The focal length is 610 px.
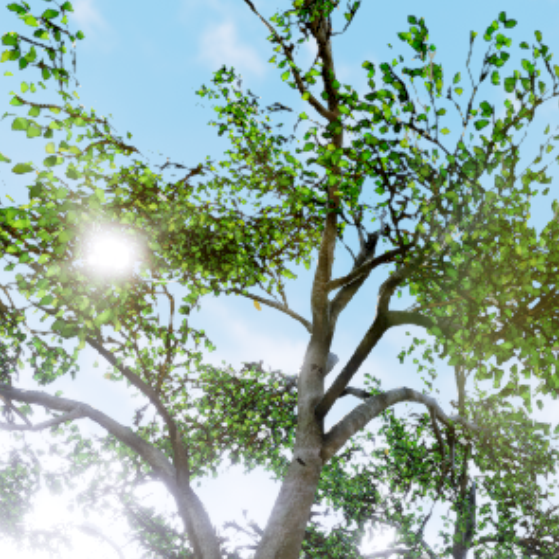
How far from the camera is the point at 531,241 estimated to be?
6379 mm

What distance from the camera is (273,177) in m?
10.1

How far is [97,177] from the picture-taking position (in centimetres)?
568

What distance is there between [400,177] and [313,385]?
2901 millimetres

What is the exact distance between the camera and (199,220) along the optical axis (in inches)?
399

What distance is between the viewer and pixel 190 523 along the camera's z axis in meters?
7.02

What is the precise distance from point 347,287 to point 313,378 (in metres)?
1.77

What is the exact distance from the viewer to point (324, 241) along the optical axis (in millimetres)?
9001

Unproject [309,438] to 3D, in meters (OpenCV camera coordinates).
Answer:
(0.39, 1.84, 7.03)

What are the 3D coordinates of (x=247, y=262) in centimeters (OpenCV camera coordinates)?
(-53, -31, 1135)

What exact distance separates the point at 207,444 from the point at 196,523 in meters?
2.96

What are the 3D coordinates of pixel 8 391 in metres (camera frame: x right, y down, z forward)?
(-4.06, 1.71, 9.90)

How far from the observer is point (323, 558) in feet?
63.8

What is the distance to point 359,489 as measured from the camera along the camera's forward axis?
1586 cm

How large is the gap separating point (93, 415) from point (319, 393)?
3.51 metres

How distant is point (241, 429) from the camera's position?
9.92 m
